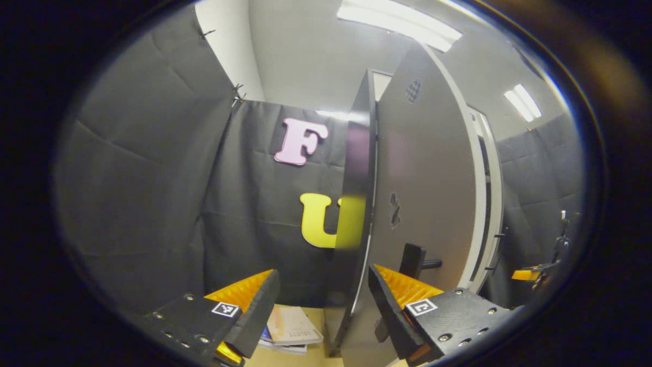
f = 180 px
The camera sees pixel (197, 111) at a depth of 63.9 centimeters.
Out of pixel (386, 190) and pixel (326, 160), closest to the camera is pixel (386, 190).
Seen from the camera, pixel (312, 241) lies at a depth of 93.7 centimeters.
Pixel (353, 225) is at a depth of 45.1 centimeters.
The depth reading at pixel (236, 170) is 89.9 centimeters.
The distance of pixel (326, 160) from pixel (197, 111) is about 84.9 centimeters.
